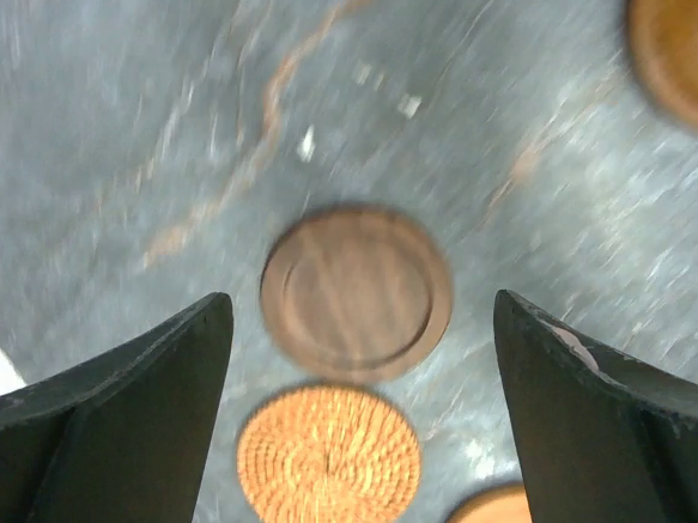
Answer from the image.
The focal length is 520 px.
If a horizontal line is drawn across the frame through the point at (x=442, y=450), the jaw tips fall above it.
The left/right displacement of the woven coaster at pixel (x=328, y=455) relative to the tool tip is 18 millimetres to the left.
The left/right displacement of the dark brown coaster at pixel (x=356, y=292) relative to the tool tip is 3 millimetres to the left.
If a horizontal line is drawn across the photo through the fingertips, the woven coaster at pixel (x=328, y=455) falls below it.
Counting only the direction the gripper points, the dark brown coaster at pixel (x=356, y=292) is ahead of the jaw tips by 55 millimetres.
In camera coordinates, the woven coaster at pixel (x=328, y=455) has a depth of 269 millimetres.
